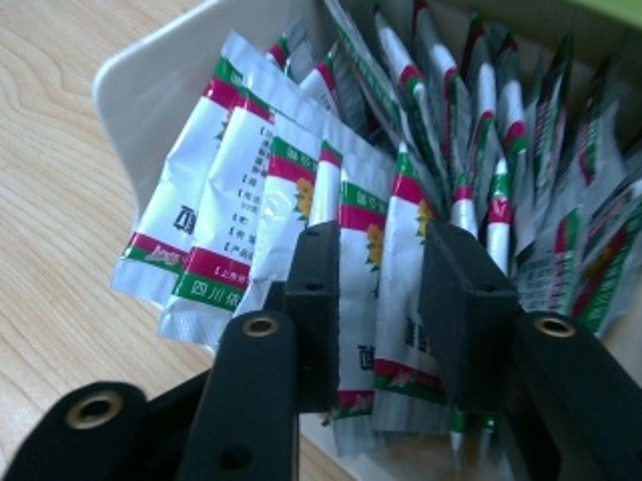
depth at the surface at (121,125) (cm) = 11.9
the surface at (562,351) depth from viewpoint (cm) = 6.2
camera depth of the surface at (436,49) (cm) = 14.4
